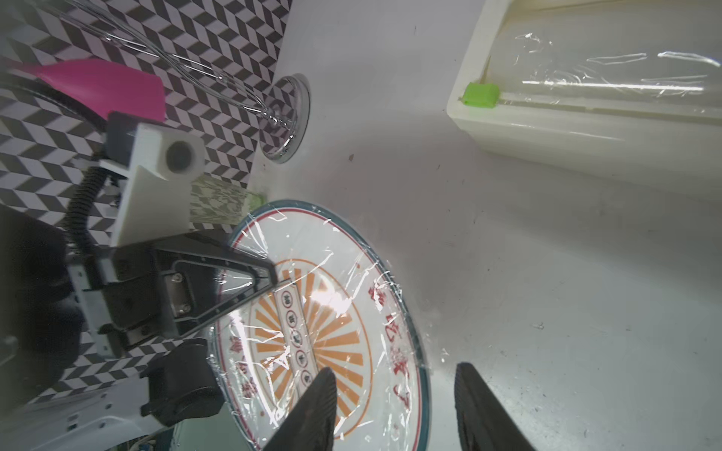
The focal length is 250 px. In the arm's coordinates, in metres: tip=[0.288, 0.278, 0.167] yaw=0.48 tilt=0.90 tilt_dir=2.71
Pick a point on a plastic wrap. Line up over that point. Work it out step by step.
Plastic wrap: pixel (633, 55)
Going straight down, the gripper lands at: (420, 359)
Error right in the image ≈ 0.094 m
Error up in the image ≈ 0.128 m
Image right, in the arm's axes = (cos(yaw), sin(yaw)) = (cos(0.48), sin(0.48)) = (0.887, 0.462)
Image up, in the arm's axes = (-sin(yaw), cos(yaw)) = (-0.462, 0.887)
Move = error right × image right + error up × image up = 0.094 × (0.887, 0.462) + 0.128 × (-0.462, 0.887) = (0.024, 0.157) m
Goal = tip + move = (0.288, 0.278) + (0.024, 0.157) = (0.312, 0.435) m
Distance to move = √(0.024² + 0.157²) = 0.159 m
Already lined up (within 0.02 m)? 0.159 ≥ 0.02, so no
